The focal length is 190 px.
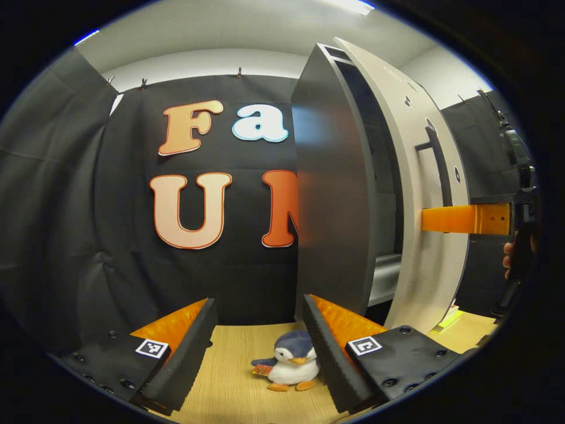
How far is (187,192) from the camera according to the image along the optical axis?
624 mm

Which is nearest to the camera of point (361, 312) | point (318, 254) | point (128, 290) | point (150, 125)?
point (361, 312)

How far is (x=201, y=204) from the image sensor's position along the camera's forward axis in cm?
63.2

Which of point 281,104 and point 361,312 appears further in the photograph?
point 281,104

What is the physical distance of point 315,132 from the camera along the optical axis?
40.5cm

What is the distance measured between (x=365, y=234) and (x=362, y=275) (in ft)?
0.222

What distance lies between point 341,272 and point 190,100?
37.76 inches

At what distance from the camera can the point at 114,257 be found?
1.683ft

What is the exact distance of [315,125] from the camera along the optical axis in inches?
15.95

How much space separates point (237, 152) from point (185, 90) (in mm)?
525

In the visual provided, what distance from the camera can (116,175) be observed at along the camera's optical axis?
1.807ft

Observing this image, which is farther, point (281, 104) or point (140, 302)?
point (281, 104)

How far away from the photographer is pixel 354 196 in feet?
0.909

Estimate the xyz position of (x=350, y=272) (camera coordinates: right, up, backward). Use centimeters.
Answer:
(11.2, -10.9, -27.7)

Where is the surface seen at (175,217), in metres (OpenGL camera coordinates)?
(-0.389, -0.023, -0.609)

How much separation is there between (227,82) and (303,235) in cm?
90.8

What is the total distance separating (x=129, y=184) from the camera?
0.582 meters

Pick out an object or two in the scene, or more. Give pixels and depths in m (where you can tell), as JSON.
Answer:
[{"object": "plush penguin", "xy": [293, 368]}, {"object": "wooden table", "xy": [228, 383]}, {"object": "handle", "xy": [440, 171]}, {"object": "grey cabinet", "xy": [328, 206], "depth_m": 0.368}]
